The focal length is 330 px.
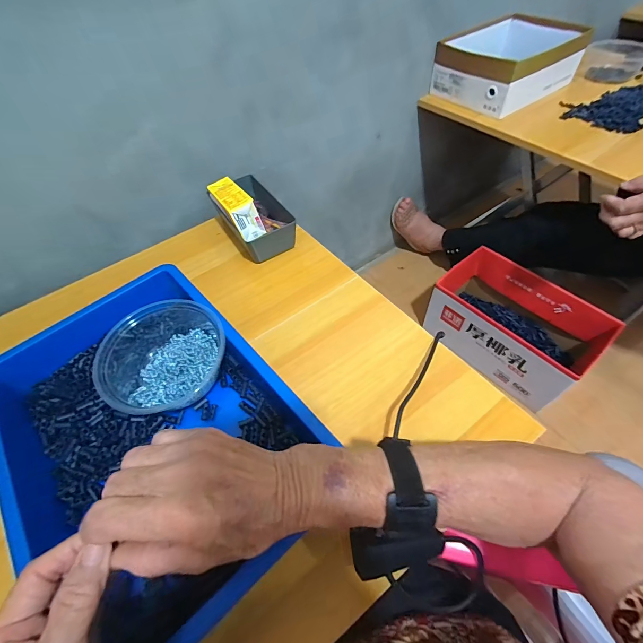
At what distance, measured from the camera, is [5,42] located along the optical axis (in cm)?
40.6

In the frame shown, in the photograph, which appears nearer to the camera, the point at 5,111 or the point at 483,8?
the point at 5,111

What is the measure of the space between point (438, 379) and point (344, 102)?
63.6 centimetres

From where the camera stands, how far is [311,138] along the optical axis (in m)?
0.711

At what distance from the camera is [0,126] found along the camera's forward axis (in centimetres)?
45.0

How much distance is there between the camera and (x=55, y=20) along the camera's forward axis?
16.71 inches

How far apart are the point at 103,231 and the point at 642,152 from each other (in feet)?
3.630

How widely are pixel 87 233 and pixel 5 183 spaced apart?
0.406 ft

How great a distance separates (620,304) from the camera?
30.76 inches

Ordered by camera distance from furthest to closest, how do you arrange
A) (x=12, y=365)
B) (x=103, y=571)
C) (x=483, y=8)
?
(x=483, y=8), (x=12, y=365), (x=103, y=571)

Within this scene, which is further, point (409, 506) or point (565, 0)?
point (565, 0)

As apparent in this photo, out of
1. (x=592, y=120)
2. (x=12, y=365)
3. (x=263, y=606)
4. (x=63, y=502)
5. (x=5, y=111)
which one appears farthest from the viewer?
(x=592, y=120)

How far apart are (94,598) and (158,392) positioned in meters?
0.206

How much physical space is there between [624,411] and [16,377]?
3.956 feet

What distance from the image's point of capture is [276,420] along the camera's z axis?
35.9 centimetres

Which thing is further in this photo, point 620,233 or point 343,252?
point 343,252

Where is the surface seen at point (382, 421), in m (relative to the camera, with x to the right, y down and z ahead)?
(0.067, 0.110, 0.364)

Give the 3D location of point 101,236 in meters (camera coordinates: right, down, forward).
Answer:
(-0.405, -0.156, 0.608)

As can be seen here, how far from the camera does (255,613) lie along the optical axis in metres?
0.278

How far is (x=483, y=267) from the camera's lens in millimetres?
942

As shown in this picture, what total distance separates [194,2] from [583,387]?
1.138 metres

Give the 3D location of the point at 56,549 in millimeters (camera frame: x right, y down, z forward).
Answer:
(-164, 142, 206)

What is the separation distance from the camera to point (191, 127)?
0.583 m
